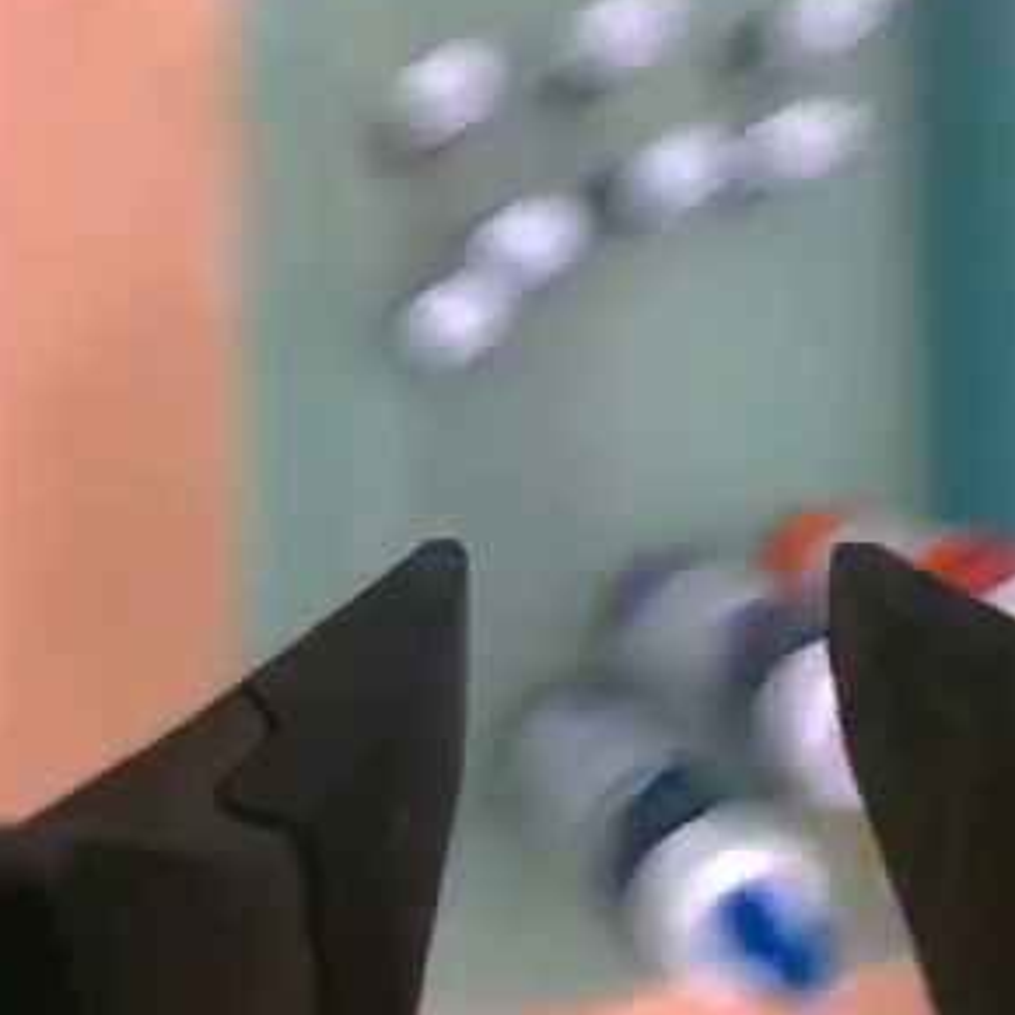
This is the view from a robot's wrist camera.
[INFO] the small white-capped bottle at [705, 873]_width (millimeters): 31
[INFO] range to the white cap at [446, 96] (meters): 0.230
